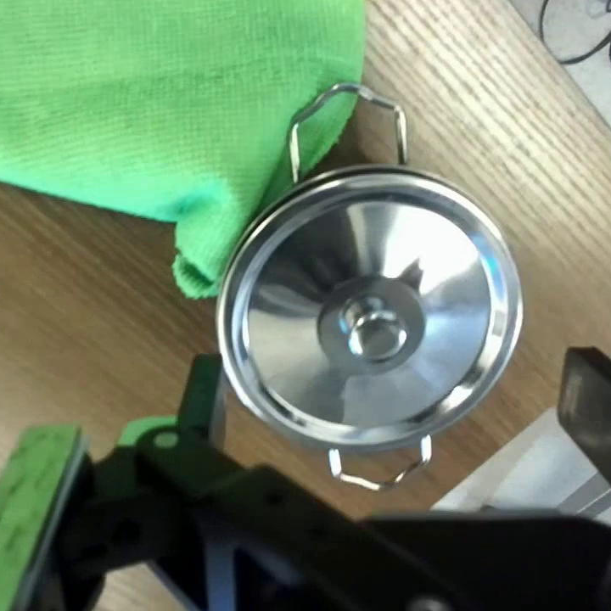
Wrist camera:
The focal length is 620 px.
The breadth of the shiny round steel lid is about 92 millimeters.
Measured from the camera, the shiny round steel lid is 182 millimeters away.
